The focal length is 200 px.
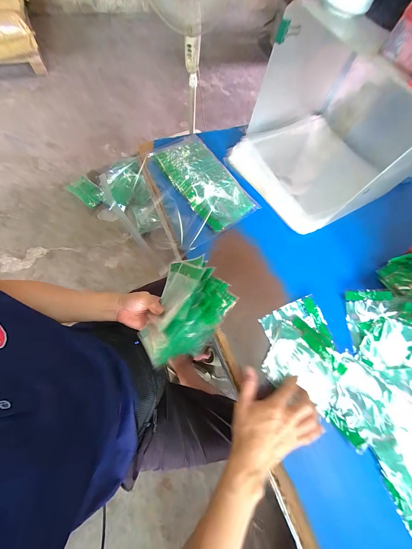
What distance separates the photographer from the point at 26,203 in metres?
1.354

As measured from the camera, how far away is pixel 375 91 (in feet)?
1.721

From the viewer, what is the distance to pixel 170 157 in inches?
20.94

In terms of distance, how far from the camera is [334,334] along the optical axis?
0.439 metres

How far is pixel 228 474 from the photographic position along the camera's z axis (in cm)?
28.6

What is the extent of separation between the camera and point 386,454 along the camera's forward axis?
0.351 metres

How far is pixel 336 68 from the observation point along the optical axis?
21.14 inches

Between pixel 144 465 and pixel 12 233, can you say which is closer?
pixel 144 465

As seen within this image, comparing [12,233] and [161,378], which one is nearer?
[161,378]

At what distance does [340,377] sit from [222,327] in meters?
0.247

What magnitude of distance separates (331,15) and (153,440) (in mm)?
970

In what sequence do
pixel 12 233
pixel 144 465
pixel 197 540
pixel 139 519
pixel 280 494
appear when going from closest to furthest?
1. pixel 197 540
2. pixel 280 494
3. pixel 144 465
4. pixel 139 519
5. pixel 12 233

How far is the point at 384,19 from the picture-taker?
1.211 feet

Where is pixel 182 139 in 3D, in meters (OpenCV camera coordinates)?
(-0.064, -0.368, 0.550)

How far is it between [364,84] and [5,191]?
6.489 ft

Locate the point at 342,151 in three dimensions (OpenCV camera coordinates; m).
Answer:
(0.448, -0.404, 0.664)

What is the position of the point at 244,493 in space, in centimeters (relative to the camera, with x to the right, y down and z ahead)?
(5.1, 29.4, 27.1)

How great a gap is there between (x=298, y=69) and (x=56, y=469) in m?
0.861

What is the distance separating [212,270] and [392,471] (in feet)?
1.515

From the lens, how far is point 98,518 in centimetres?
78.8

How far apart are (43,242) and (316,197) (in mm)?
1456

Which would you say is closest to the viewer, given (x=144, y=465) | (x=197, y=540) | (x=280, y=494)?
(x=197, y=540)

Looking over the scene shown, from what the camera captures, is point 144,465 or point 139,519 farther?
point 139,519
